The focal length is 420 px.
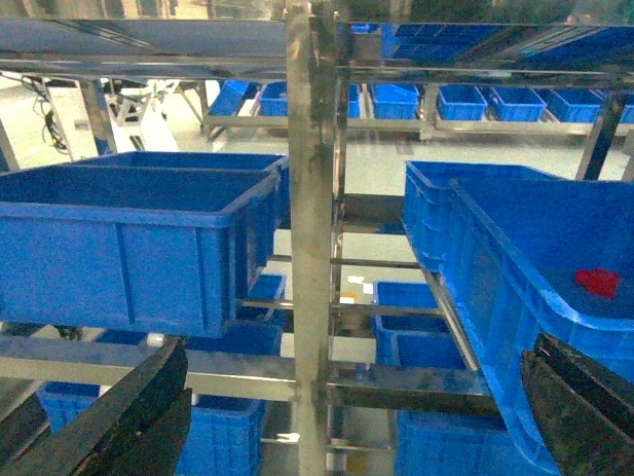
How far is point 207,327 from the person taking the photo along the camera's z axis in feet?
1.76

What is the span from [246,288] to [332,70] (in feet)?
1.24

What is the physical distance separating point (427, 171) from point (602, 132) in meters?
0.42

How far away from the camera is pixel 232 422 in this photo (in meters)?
0.73

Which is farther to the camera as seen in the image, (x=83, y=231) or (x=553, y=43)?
(x=83, y=231)

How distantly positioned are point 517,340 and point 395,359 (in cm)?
57.1

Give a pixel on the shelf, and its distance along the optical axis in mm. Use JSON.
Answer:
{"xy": [311, 249], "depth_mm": 389}

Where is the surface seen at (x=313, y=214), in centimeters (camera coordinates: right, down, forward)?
(-0.3, -2.1, 37.2)

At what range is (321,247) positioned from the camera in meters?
0.39

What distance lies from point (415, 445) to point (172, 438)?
726mm

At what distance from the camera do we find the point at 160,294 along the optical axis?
525 mm

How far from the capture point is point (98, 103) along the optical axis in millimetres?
1073

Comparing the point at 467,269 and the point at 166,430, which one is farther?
the point at 467,269

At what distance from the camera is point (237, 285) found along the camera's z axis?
0.58 meters

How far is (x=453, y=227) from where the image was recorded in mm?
672

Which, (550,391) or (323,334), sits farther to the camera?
(323,334)

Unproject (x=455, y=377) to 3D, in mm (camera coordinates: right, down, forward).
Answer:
(164, 166, 484)

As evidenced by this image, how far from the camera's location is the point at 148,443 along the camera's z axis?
0.08 metres
